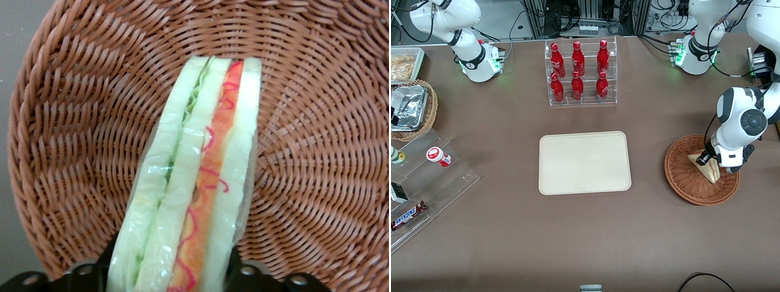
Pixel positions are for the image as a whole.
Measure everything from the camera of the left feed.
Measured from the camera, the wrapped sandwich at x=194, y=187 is 5.3 in away.
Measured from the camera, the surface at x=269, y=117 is 7.8 in away.
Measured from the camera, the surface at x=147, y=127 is 8.1 in away.
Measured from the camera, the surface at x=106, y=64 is 7.5 in away.
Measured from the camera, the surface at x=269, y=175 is 8.1 in away.
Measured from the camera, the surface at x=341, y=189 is 8.0 in away.
